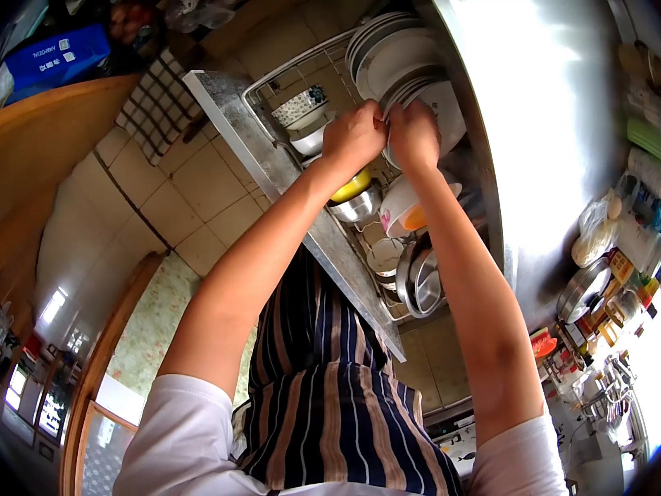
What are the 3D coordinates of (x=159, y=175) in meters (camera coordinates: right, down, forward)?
(-0.806, -0.331, 0.960)

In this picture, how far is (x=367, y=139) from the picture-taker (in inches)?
11.93

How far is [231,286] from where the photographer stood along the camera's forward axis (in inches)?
9.49

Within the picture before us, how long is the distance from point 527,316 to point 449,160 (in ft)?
1.449

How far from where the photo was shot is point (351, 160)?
11.72 inches

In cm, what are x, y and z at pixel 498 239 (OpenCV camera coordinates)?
(27.8, -1.1, 35.5)

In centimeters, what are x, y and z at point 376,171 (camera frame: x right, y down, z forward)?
(9.6, -15.9, 51.1)

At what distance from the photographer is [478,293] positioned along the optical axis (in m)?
0.221

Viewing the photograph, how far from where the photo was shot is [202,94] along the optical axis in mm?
244

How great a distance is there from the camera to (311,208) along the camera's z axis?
0.942 ft

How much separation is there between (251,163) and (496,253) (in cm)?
41.9

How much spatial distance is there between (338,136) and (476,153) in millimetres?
190

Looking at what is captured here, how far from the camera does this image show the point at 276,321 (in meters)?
0.483

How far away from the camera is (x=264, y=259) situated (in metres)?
0.261

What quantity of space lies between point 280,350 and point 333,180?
12.32 inches

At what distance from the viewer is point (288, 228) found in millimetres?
275

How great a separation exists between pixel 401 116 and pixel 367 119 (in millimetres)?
51
